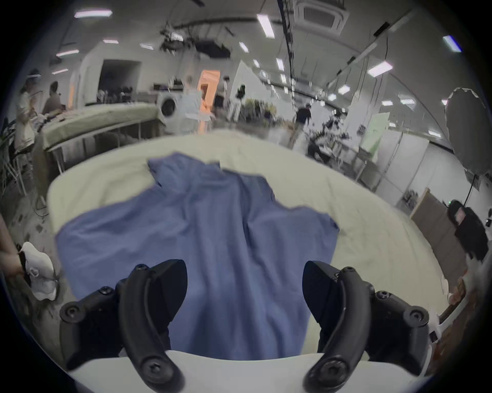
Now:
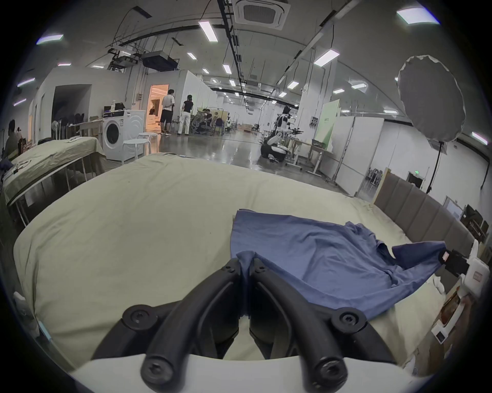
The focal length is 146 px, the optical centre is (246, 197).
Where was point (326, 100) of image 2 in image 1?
[375, 111]
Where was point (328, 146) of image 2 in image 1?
[373, 157]
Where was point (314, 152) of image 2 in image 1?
[358, 160]
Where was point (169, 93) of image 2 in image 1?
[224, 79]
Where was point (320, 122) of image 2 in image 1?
[368, 131]
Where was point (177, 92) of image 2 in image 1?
[230, 80]
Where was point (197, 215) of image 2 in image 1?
[305, 189]
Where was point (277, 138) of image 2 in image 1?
[325, 140]
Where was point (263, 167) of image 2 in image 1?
hidden
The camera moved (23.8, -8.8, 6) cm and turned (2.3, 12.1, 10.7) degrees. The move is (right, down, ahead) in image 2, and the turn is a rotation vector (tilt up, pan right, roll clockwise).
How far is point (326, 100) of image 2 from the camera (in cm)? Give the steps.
In image 1: (375, 111)
Lens distortion: too large to triangulate
Depth by eye ~ 466.9 cm
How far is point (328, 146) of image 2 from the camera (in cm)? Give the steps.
In image 1: (373, 157)
Lens distortion: too large to triangulate
Depth by eye ~ 321.2 cm
